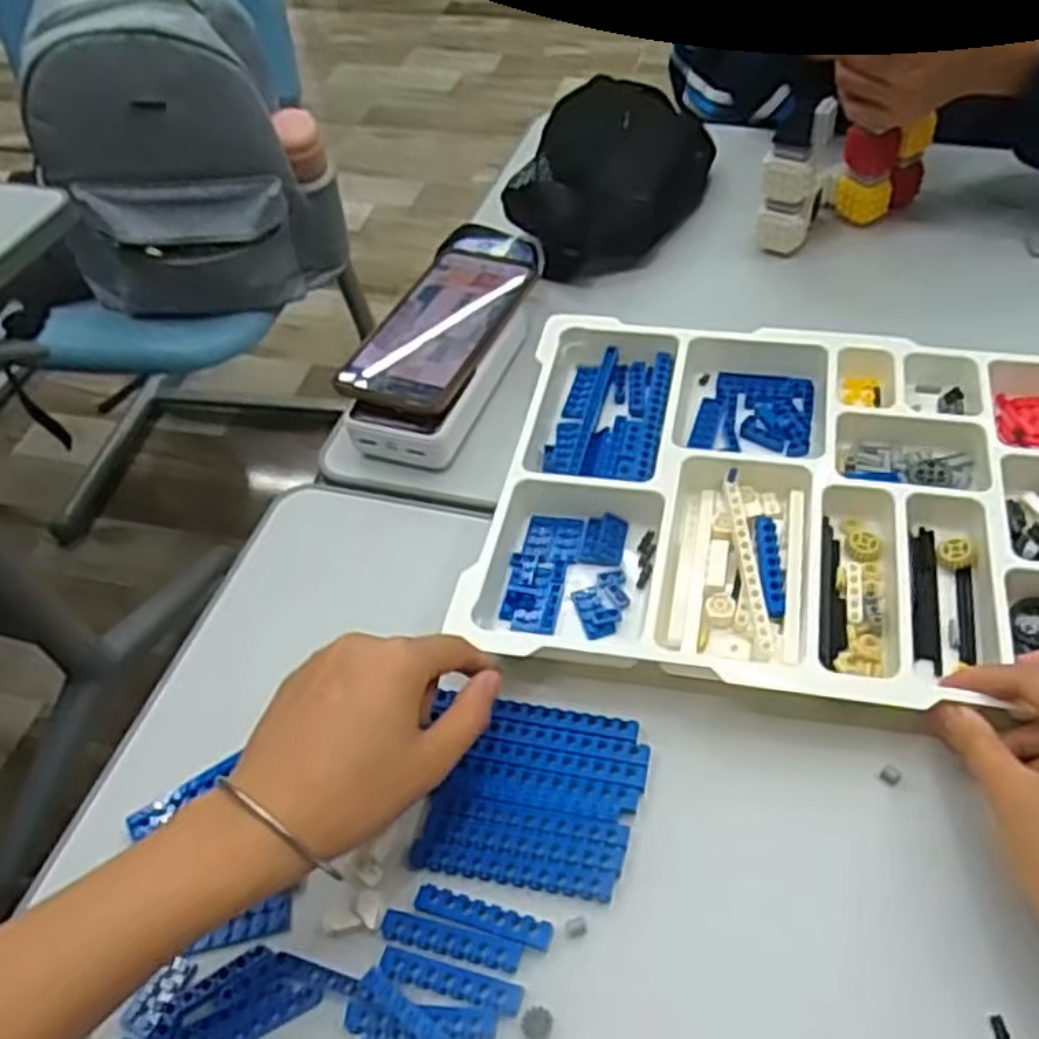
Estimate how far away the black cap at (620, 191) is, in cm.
71.2
